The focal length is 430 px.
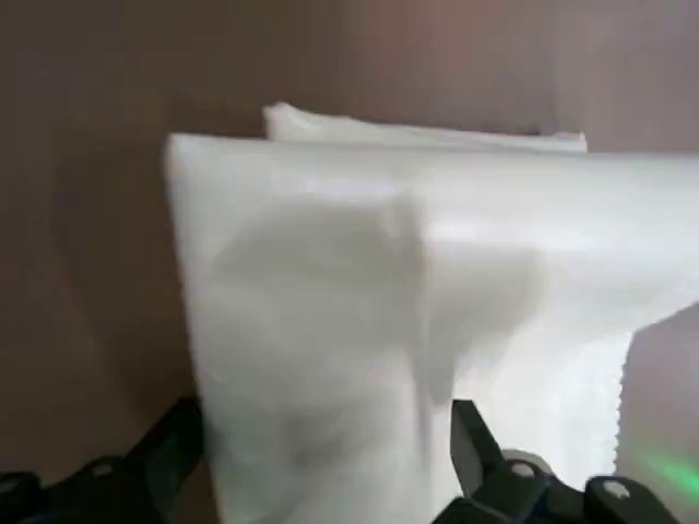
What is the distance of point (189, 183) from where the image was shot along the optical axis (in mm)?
124

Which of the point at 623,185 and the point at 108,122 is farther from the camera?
the point at 623,185

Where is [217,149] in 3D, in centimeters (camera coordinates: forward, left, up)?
(12.4, 3.9, 3.5)

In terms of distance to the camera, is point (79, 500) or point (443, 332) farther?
point (443, 332)

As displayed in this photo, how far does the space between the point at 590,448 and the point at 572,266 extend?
11.9 cm

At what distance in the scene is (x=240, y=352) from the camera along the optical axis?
13.7 centimetres

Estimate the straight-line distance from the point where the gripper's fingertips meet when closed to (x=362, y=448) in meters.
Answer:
0.021

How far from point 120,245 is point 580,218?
0.160 meters

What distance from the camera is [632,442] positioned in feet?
1.077

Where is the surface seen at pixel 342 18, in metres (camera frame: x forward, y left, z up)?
(0.144, 0.003, 0.086)

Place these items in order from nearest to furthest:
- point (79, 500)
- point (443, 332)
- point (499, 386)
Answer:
1. point (79, 500)
2. point (443, 332)
3. point (499, 386)

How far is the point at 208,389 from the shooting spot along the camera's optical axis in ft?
0.450

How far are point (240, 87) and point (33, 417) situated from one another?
0.379 ft

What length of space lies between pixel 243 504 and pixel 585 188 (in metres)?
0.172

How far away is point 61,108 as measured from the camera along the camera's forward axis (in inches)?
4.34

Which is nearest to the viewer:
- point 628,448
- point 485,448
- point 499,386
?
point 485,448

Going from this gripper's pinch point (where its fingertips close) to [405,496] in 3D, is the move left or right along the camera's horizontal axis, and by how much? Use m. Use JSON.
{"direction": "right", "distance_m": 0.030}

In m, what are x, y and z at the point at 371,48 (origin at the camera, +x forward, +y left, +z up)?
(0.152, -0.007, 0.079)

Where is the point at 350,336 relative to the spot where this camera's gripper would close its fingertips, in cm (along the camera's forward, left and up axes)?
(-0.8, -0.8, 2.7)

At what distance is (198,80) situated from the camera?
12.6cm

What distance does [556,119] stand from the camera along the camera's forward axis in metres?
0.214

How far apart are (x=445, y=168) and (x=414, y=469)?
118 millimetres

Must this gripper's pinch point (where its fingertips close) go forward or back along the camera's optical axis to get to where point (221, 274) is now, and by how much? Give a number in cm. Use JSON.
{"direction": "back", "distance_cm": 2.6}

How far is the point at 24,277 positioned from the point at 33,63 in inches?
2.18

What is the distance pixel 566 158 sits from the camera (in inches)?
6.39

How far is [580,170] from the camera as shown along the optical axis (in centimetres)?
16.1

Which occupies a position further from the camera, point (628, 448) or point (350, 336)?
point (628, 448)
